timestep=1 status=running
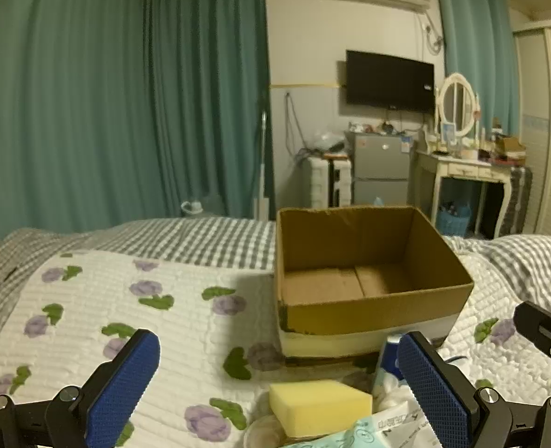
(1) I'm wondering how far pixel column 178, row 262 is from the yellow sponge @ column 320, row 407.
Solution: Approx. 0.36 m
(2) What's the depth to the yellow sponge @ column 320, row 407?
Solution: Approx. 0.18 m
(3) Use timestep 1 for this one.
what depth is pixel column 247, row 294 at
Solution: Approx. 0.41 m
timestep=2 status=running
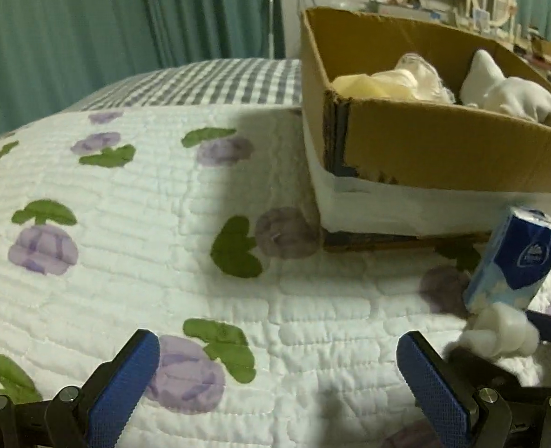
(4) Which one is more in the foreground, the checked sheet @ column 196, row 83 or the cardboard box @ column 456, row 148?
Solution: The cardboard box
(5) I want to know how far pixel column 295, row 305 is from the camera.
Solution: Approx. 0.16 m
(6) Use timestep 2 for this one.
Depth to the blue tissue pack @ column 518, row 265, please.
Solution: Approx. 0.12 m
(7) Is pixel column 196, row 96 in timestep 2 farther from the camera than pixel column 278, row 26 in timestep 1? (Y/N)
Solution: N
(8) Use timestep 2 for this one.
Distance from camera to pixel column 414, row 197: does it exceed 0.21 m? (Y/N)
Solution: N
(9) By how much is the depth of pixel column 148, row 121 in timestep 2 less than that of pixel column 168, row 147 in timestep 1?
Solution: 1.84 m
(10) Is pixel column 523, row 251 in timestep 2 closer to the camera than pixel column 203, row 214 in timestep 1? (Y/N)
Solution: Y
